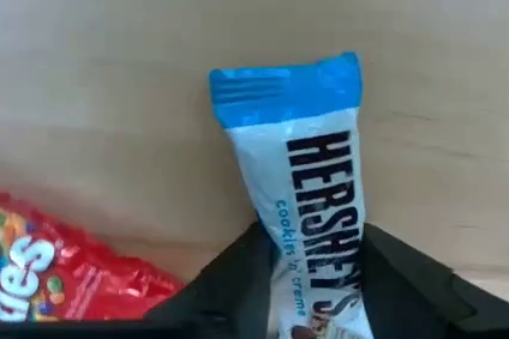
The sideways and vertical offset from the gripper's axis to the red candy pack is 8cm left and 1cm down.
